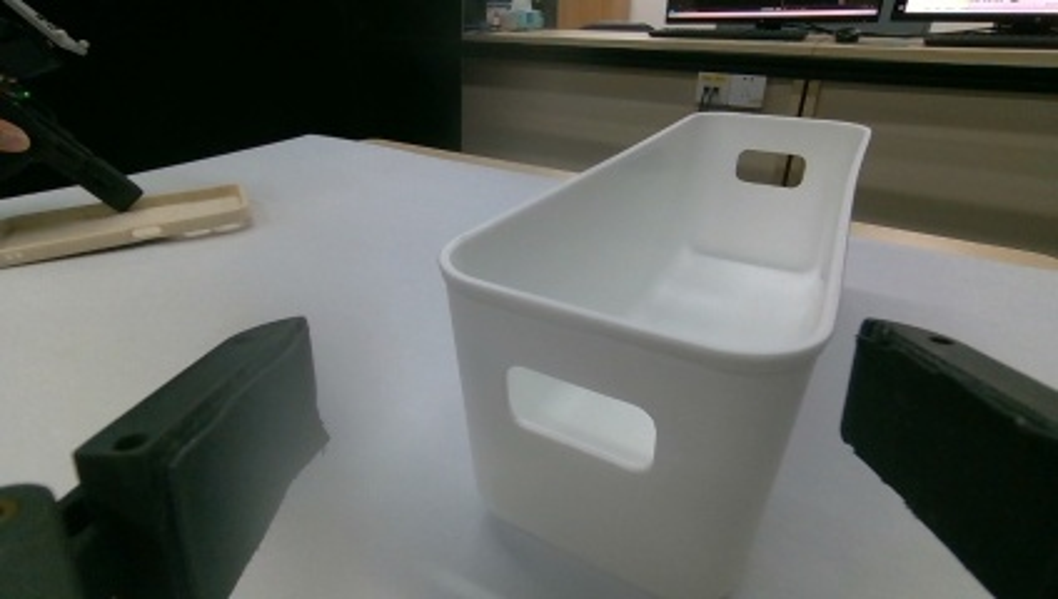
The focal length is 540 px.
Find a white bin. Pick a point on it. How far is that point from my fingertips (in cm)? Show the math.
Where the fingertips would meet: pixel (571, 329), depth ≈ 11.2 cm
White bin: pixel (645, 293), depth ≈ 31.5 cm
Ahead = object depth − fingertip depth = 31.5 − 11.2 = 20.3 cm
Right of the fingertips ≈ 5.9 cm
Down from the fingertips ≈ -0.9 cm
Total distance = √(ahead² + right² + down²) = √(20.3² + 5.9² + (-0.9)²) = 21.2 cm
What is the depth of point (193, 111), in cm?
129.8
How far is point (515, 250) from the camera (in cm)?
18.3
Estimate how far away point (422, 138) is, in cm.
157.4
